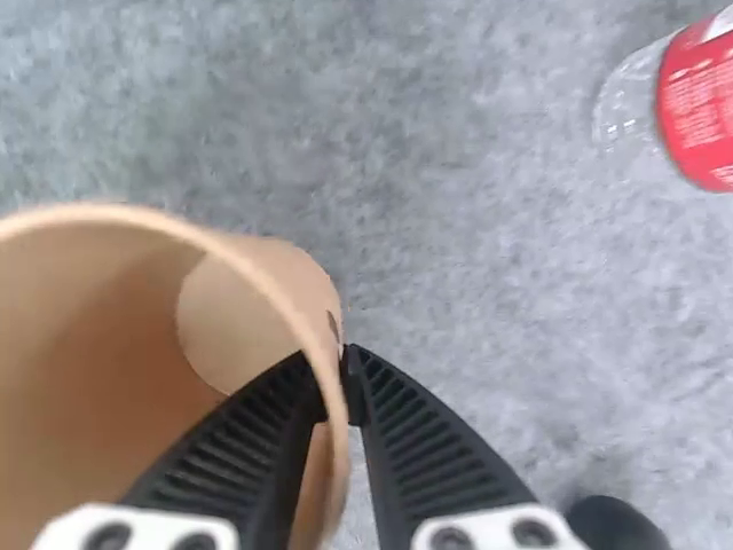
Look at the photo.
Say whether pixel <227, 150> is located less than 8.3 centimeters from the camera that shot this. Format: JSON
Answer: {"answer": false}
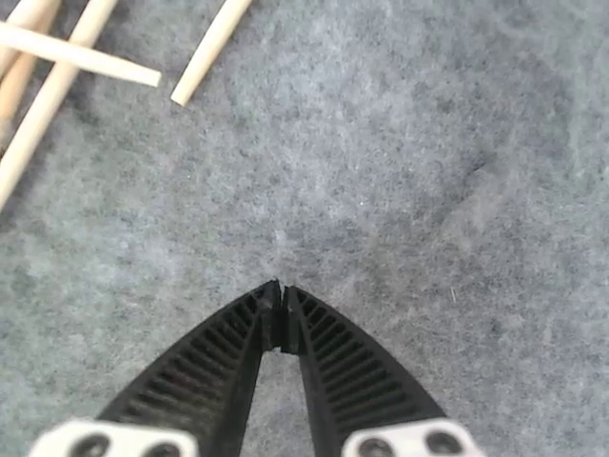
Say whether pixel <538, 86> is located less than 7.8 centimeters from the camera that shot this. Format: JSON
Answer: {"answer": false}
